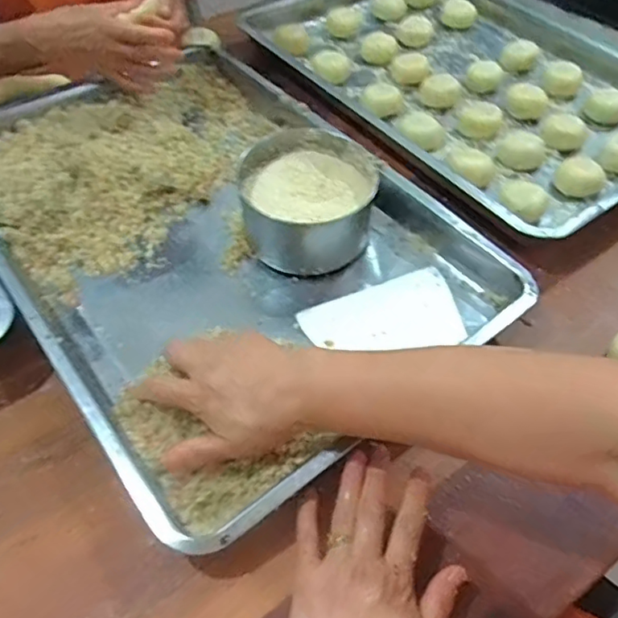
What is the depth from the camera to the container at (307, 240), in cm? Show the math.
Opposite edges: (306, 127), (306, 277)
Physical size across the view ≈ 15.9 cm
Apparent size = 277 - 127 = 150 px
Focal length ≈ 590 px
Depth = focal length * physical size / apparent size = 590 * 15.9 / 150 = 62.5 cm
